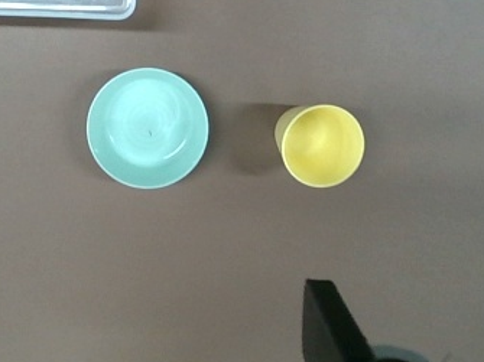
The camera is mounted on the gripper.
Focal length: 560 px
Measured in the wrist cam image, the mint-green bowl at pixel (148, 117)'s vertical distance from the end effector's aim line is 0.3 inches up.
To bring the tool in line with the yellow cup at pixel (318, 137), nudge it right.
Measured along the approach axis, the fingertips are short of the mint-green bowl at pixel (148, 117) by 16.7 inches.
